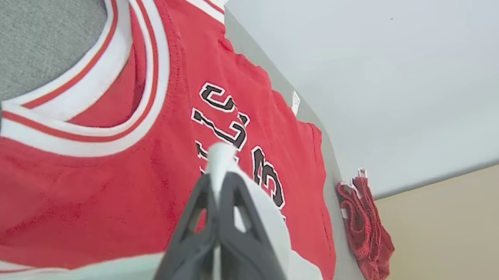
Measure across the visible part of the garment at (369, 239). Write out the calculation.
Physical size ≈ 17.5 cm
Edge pixels: (348, 183), (384, 278)
Size in pixels = sqrt((384 - 348)^2 + (278 - 183)^2) = 102 px
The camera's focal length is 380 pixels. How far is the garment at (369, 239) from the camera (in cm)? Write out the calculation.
Depth = focal length * physical size / size in pixels = 380 * 17.5 / 102 = 65.2 cm
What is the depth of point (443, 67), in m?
0.874
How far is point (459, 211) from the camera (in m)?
1.173
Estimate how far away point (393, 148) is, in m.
1.138
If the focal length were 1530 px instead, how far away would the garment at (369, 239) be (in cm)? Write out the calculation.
Depth = focal length * physical size / size in pixels = 1530 * 17.5 / 102 = 262.5 cm
